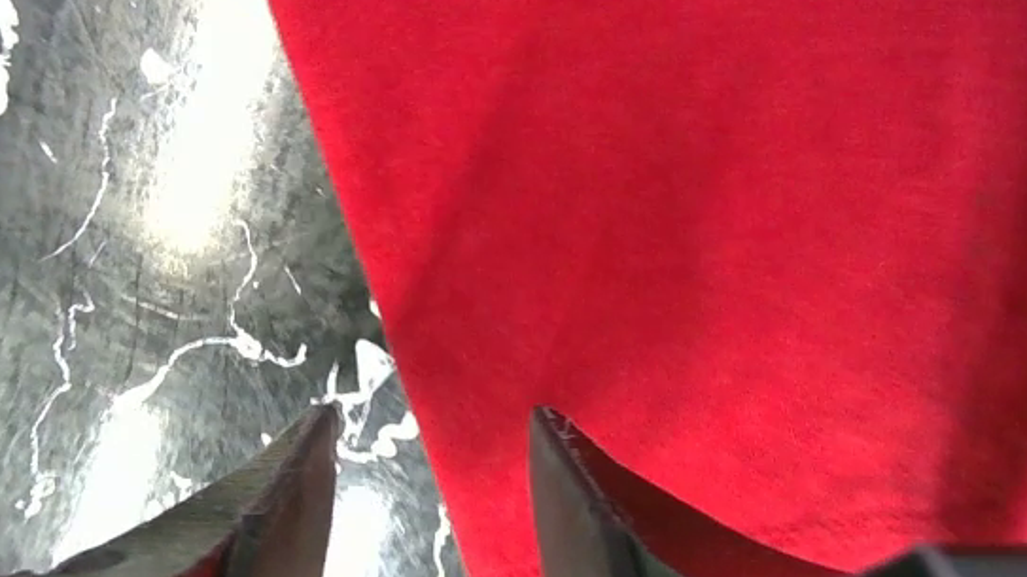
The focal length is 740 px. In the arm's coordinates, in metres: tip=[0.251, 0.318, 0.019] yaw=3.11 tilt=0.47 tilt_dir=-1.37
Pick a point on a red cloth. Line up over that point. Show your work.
Red cloth: at (678, 135)
Going straight down, the gripper lands at: (434, 406)
Offset right in the image: about 0.042 m
Offset up in the image: about 0.057 m
Image right, in the arm's axes = (cos(yaw), sin(yaw)) = (cos(3.11), sin(3.11)) = (-1.000, 0.032)
Image up, in the arm's axes = (-sin(yaw), cos(yaw)) = (-0.032, -1.000)
Move = offset right * image right + offset up * image up = 0.042 * (-1.000, 0.032) + 0.057 * (-0.032, -1.000) = (-0.044, -0.056) m
New position = tip + move = (0.251, 0.318) + (-0.044, -0.056) = (0.207, 0.262) m
Distance to move = sqrt((-0.044)^2 + (-0.056)^2) = 0.071 m
Lined up already (within 0.02 m)? 0.071 >= 0.02, so no
